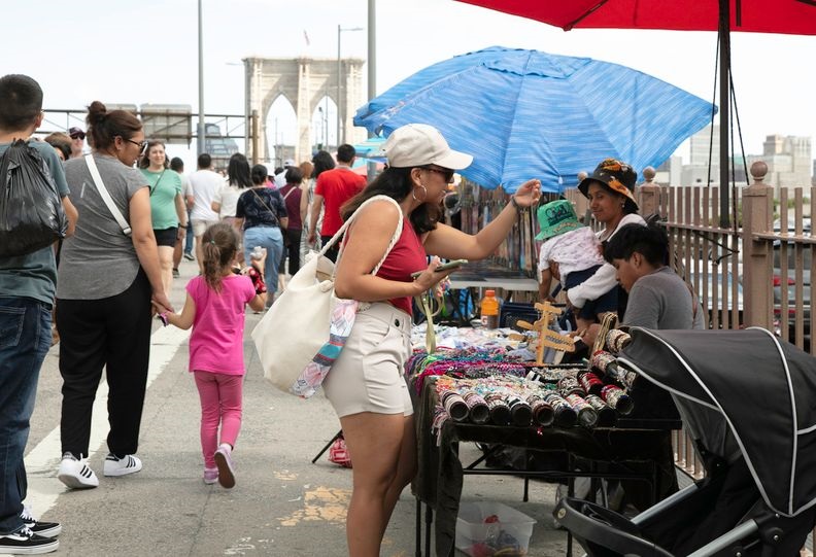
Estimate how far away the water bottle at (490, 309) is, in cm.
846.9
